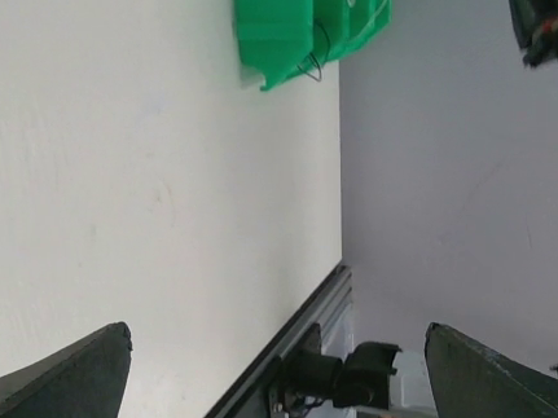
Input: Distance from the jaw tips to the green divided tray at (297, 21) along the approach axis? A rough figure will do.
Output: Approx. 16 inches
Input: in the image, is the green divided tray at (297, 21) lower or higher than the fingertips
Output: Higher
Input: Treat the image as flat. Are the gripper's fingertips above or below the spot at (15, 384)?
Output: Above
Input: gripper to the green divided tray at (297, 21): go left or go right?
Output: Right
